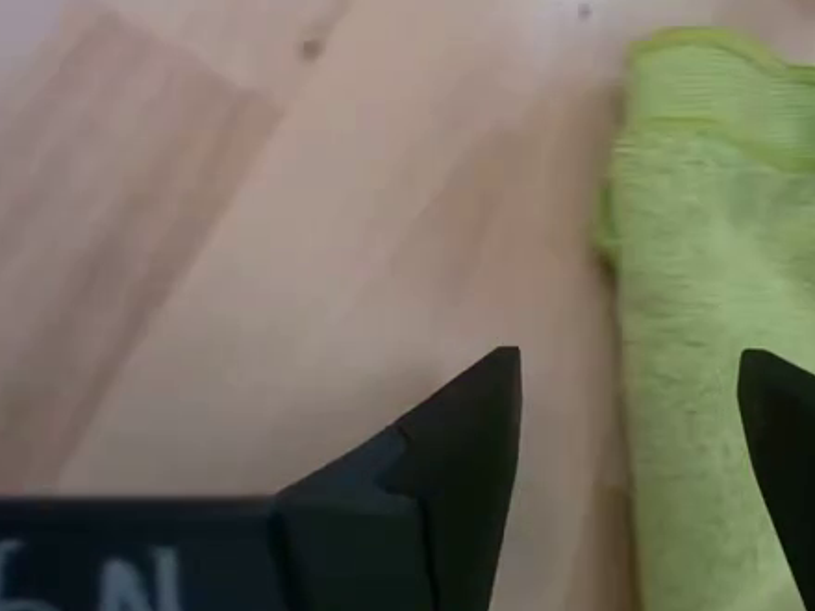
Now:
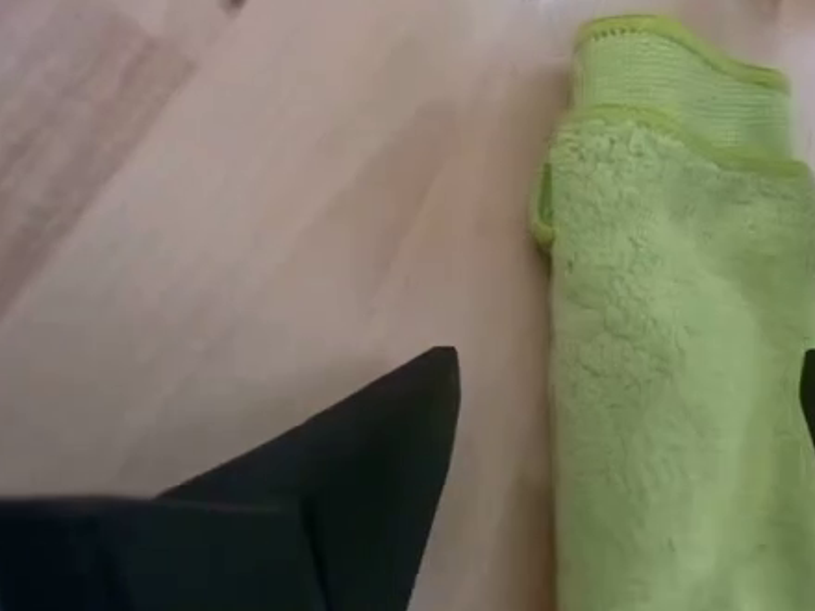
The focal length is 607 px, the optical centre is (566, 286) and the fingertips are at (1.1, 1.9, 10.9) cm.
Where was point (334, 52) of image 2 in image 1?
[402, 87]
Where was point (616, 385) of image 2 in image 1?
[690, 391]
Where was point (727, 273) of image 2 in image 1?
[791, 274]
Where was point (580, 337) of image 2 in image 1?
[651, 346]
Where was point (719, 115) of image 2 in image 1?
[774, 119]
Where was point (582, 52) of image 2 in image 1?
[634, 68]
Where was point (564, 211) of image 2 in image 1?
[626, 223]
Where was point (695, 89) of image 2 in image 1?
[748, 95]
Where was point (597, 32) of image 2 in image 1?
[648, 48]
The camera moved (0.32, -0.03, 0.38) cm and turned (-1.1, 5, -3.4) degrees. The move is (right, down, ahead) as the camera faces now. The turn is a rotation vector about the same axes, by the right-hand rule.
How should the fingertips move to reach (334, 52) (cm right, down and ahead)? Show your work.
In image 1: (402, 87)
Lens distortion: small
With the camera's turn undone = (402, 87) rotated by (1.1, -5, 3.4) degrees = (355, 57)
Parallax in x = 355 − 334 = 21 px
Pixels from centre = 355 − 566 = -211 px
Depth = (focal length × move right − pixels from centre × move ahead) / parallax = (607 × 0.32 − (-211) × 0.38) / 21 = (194.24 − (-80.18)) / 21 = 274.42 / 21 = 13.1 cm
Right of the camera = (x − centre x) × depth / focal length = (334 − 566) × 13.1 / 607 = -5.0 cm
Down from the camera = (y − centre y) × depth / focal length = (52 − 286) × 13.1 / 607 = -5.1 cm
From the fingertips = (right, down, depth) − fingertips = (-5.0, -5.1, 13.1) − (1.1, 1.9, 10.9) = (-6.1, -7.0, 2.2) cm
Would the fingertips close on that exact spot? no
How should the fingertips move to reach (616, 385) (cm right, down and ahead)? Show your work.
In image 1: (690, 391)
Lens distortion: small
With the camera's turn undone = (690, 391) rotated by (1.1, -5, 3.4) degrees = (629, 383)
Parallax in x = 629 − 616 = 13 px
Pixels from centre = 629 − 566 = 63 px
Depth = (focal length × move right − pixels from centre × move ahead) / parallax = (607 × 0.32 − 63 × 0.38) / 13 = (194.24 − 23.94) / 13 = 170.3 / 13 = 13.1 cm
Right of the camera = (x − centre x) × depth / focal length = (616 − 566) × 13.1 / 607 = 1.1 cm
Down from the camera = (y − centre y) × depth / focal length = (385 − 286) × 13.1 / 607 = 2.1 cm
From the fingertips = (right, down, depth) − fingertips = (1.1, 2.1, 13.1) − (1.1, 1.9, 10.9) = (0.0, 0.2, 2.2) cm
Would the fingertips close on that exact spot? no
